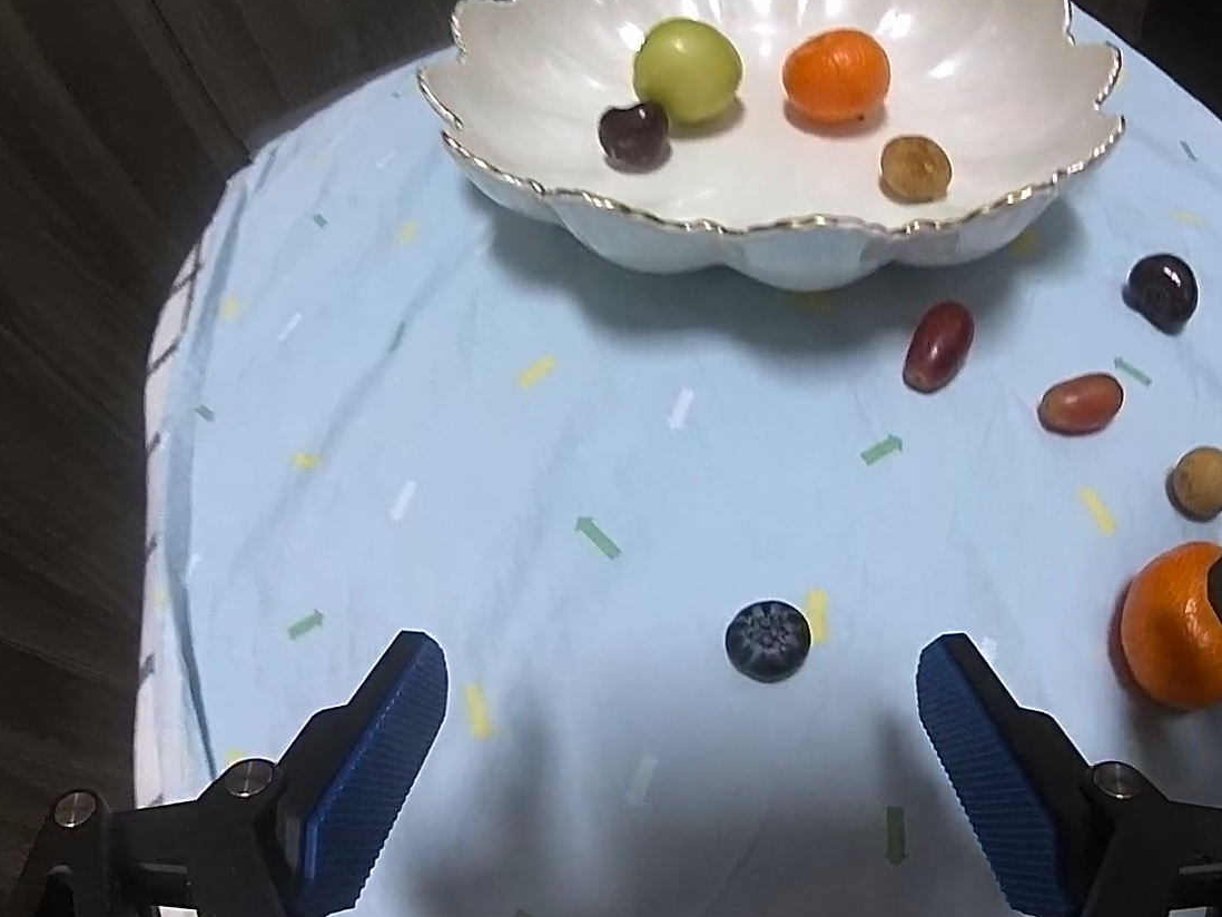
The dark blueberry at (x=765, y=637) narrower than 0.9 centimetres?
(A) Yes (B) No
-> (B)
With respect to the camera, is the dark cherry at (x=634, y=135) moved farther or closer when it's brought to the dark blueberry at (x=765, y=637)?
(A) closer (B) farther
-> (A)
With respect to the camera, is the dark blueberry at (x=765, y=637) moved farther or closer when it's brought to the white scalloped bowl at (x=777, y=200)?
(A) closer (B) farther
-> (B)
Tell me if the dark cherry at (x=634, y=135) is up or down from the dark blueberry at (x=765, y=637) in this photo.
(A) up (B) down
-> (A)
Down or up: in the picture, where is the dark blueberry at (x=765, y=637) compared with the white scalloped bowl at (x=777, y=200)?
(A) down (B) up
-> (A)
